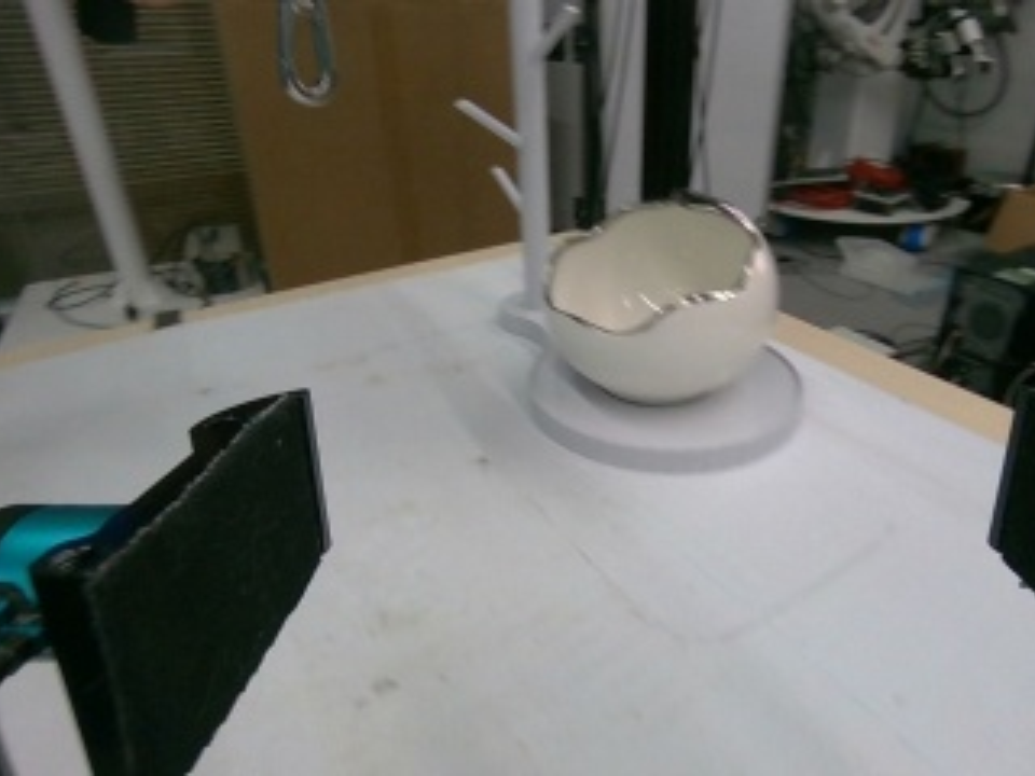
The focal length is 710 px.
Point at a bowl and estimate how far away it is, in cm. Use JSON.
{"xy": [645, 328], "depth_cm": 35.5}
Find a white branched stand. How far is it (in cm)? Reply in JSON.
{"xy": [713, 431], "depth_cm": 38.2}
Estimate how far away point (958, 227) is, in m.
3.075
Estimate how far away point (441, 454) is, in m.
0.391
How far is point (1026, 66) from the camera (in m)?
2.916
